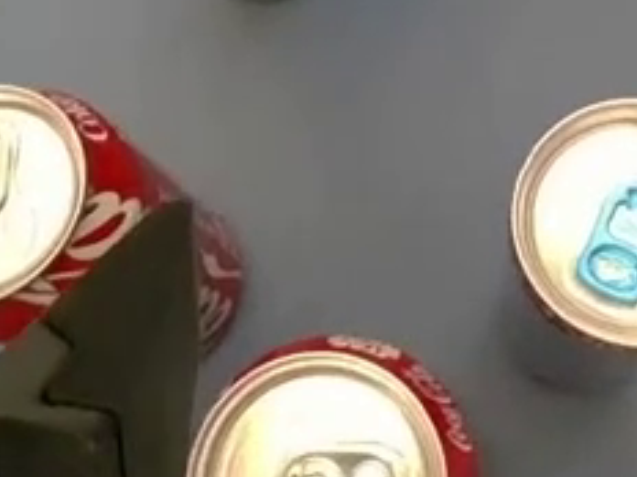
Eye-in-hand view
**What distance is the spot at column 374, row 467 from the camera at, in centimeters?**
Around 18.6cm

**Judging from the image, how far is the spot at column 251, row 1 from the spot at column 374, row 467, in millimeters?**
Around 223mm

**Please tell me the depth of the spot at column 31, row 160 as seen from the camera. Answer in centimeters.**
Around 21.9cm

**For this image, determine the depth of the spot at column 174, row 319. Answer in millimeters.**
Around 94mm

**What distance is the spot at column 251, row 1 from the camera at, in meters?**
Around 0.354m

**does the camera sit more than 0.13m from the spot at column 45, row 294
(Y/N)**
Y

